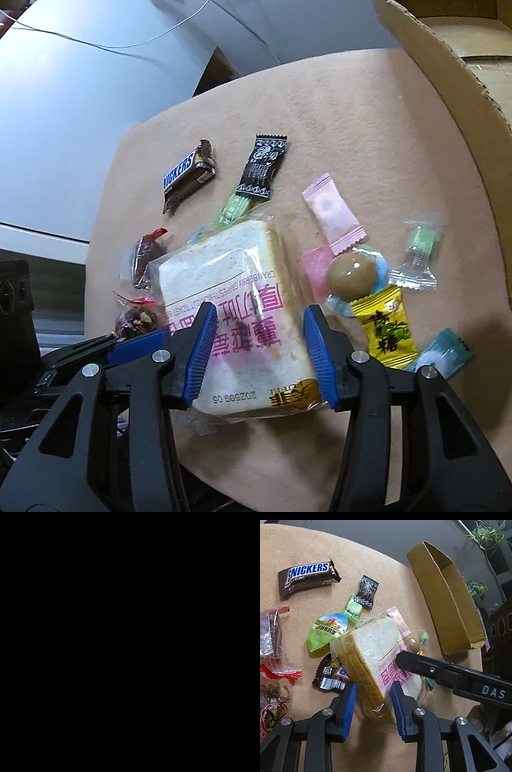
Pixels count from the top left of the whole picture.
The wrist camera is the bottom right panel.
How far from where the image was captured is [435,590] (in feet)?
0.81

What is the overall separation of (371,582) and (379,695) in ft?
0.53

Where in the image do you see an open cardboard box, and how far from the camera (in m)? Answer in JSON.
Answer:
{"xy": [447, 597], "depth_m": 0.226}

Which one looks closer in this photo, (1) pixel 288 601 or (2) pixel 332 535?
(1) pixel 288 601

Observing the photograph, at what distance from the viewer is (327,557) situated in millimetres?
165

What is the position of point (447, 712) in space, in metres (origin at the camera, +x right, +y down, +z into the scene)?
(0.126, 0.131, 0.242)

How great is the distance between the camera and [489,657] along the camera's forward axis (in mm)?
1233

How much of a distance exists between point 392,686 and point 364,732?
3.16 inches

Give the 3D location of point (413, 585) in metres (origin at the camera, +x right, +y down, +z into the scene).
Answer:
(0.059, -0.123, 0.268)

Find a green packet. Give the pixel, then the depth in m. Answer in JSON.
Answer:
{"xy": [328, 632], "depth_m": 0.128}

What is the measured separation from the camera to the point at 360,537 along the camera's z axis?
1.673 ft

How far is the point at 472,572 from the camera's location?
2.211 ft

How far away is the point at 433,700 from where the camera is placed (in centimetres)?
22.2

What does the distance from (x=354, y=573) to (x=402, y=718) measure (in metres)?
0.20

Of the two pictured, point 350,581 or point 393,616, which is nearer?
point 350,581

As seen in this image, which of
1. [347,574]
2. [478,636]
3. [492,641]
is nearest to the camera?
[492,641]

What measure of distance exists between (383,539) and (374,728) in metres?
0.71

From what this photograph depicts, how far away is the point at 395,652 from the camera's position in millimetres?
143

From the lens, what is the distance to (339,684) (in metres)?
0.12

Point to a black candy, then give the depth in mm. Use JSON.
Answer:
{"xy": [367, 592], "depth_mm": 181}
